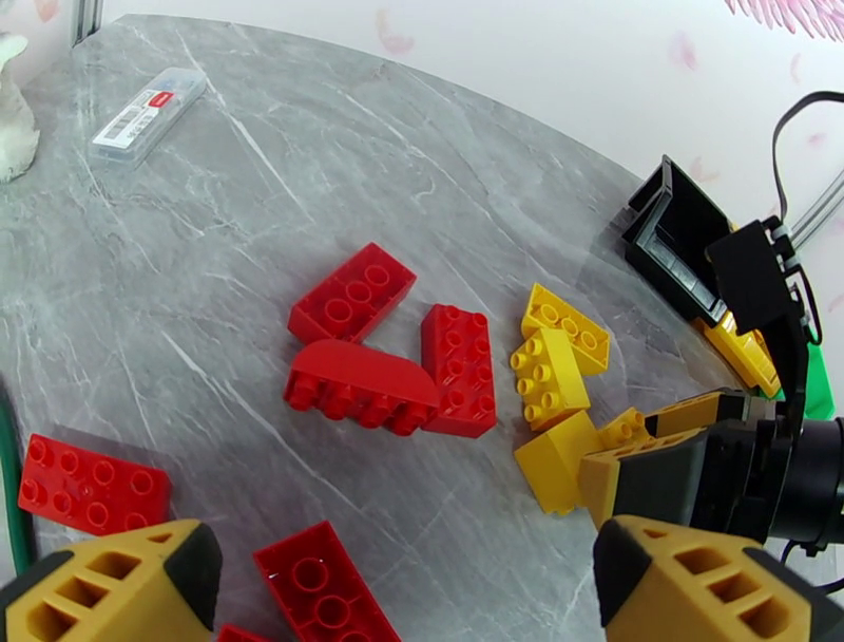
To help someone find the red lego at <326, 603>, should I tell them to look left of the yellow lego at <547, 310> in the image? yes
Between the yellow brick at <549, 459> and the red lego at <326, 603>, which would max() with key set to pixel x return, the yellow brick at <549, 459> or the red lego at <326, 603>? the yellow brick
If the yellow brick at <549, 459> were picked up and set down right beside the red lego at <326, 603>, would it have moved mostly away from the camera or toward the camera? toward the camera
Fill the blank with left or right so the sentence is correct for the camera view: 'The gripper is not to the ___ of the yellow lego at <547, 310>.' right
